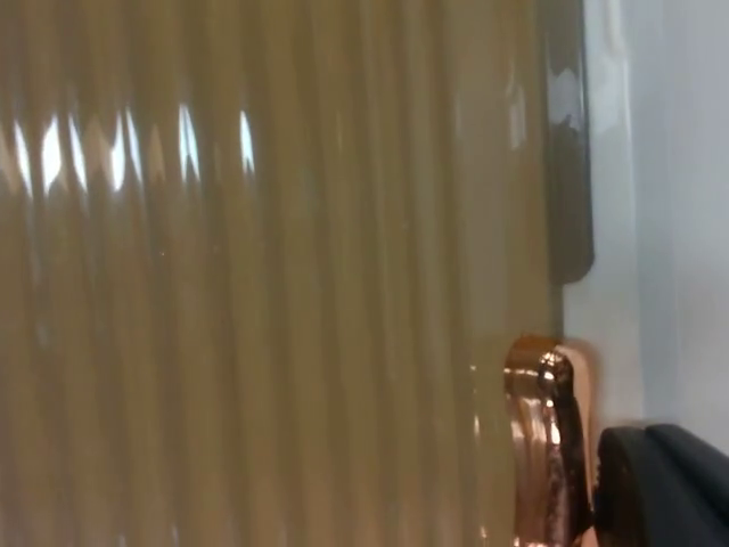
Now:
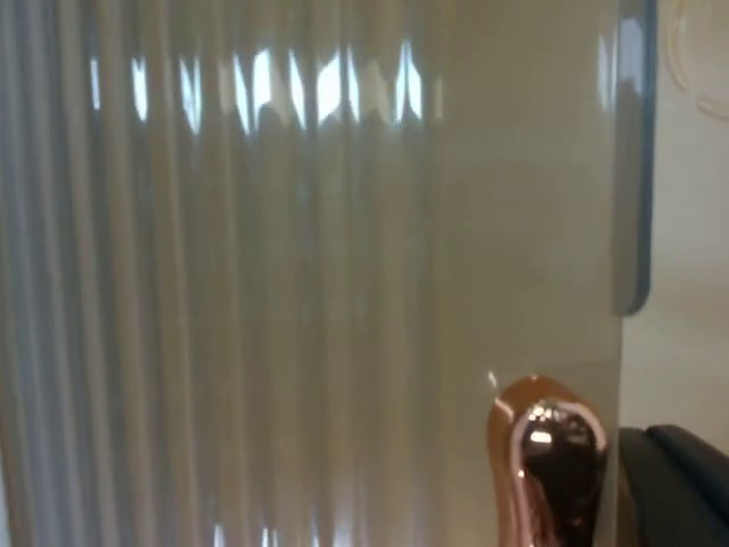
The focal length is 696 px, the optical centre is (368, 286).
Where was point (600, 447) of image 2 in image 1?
on the gripper
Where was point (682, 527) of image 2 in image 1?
on the gripper
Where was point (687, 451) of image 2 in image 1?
on the gripper
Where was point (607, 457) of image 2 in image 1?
on the gripper
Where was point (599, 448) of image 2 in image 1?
on the gripper
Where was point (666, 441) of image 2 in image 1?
on the gripper
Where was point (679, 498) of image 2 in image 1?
on the gripper
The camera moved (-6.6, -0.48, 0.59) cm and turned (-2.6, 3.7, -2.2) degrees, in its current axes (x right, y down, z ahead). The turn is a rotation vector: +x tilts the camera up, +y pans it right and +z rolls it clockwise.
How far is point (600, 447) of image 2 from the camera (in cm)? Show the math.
Match in image 1: it moves with the camera, so can't triangulate
Depth ≈ 11.5 cm
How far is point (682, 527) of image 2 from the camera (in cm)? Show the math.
Match in image 1: it moves with the camera, so can't triangulate
Depth ≈ 8.5 cm
